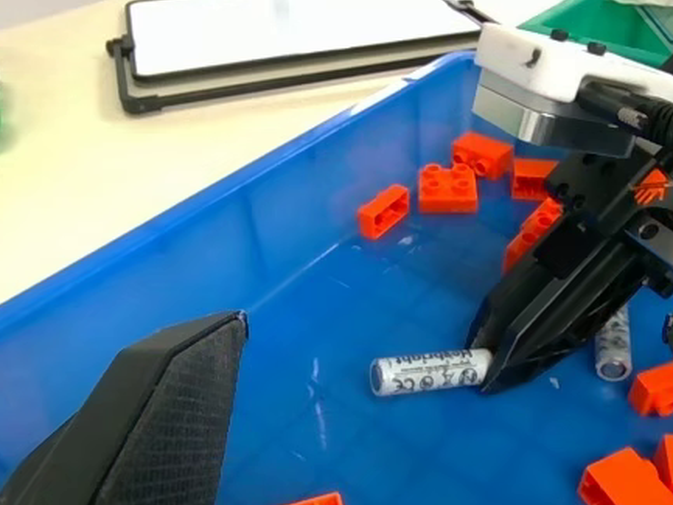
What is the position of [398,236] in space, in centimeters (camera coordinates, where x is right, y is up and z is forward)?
(3.1, 0.7, 30.2)

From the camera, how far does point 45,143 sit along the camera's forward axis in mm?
408

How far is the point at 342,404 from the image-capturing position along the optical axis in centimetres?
22.6

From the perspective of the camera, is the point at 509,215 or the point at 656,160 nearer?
the point at 656,160

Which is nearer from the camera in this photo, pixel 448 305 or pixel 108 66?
pixel 448 305

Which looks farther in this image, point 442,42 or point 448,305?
point 442,42

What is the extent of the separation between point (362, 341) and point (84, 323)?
0.338 ft

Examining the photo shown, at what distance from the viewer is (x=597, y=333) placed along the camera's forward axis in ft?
0.76

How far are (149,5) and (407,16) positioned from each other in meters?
0.24

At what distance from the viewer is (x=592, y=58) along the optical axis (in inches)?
6.75

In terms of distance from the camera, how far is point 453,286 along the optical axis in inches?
10.68

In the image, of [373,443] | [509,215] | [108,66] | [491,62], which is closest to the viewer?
[491,62]

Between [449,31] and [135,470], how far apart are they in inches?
19.65

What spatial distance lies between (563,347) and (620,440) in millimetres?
38

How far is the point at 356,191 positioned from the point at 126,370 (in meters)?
0.23

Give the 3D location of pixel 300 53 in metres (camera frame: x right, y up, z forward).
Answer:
(-0.027, 0.151, 0.477)

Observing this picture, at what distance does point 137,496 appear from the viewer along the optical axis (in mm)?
64

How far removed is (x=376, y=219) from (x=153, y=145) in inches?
6.66

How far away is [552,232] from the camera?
8.49 inches

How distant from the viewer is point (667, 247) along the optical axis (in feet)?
0.60

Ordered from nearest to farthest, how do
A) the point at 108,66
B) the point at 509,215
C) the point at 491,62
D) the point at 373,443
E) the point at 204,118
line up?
the point at 491,62, the point at 373,443, the point at 509,215, the point at 204,118, the point at 108,66

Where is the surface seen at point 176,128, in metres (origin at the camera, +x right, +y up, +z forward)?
(-0.104, 0.081, 0.414)

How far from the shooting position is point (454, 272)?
0.28 m
